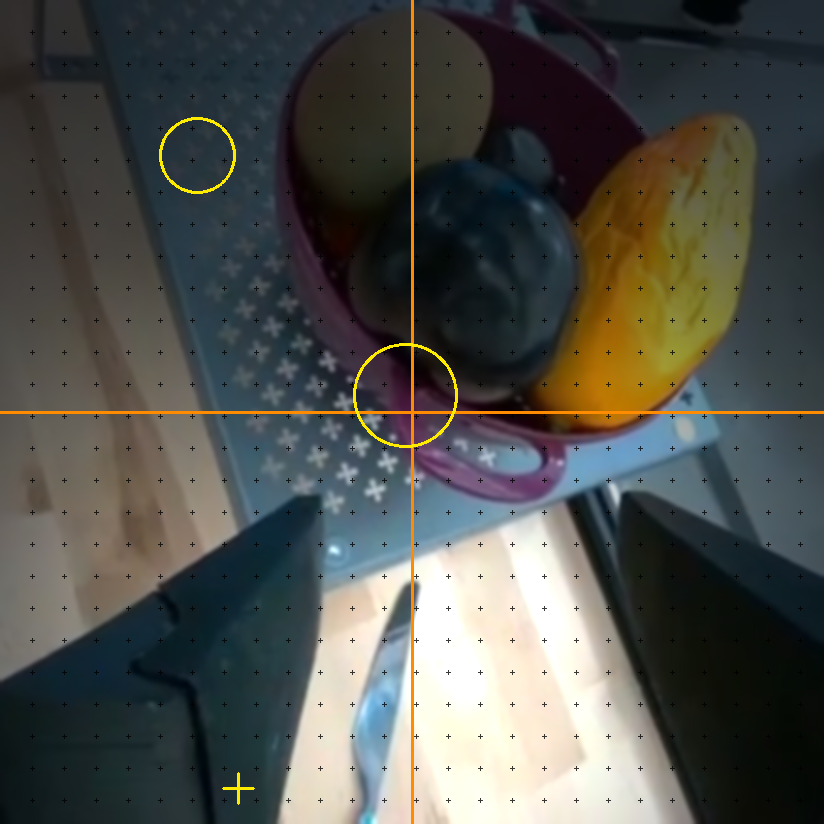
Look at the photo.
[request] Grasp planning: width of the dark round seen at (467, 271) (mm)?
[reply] Close to 50 millimetres.
